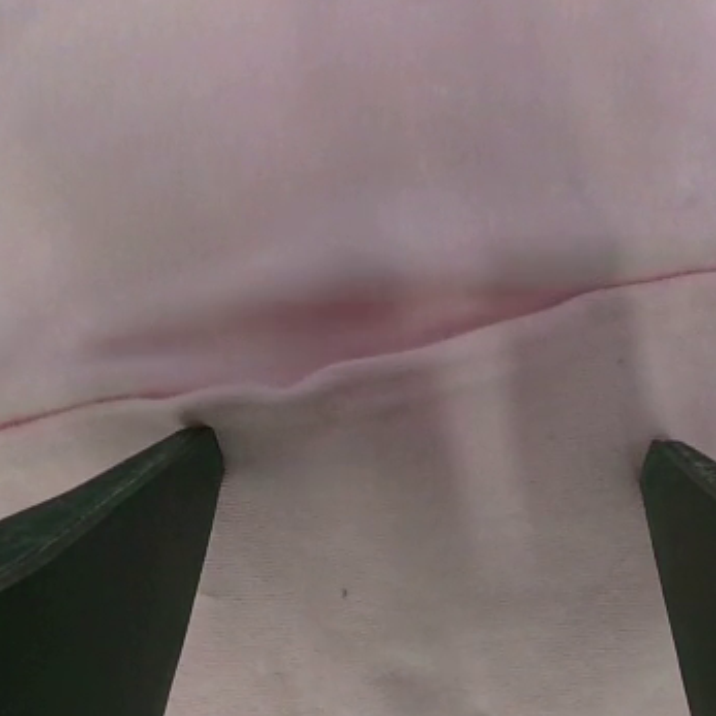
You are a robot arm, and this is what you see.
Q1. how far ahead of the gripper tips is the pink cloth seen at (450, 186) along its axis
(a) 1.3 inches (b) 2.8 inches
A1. a

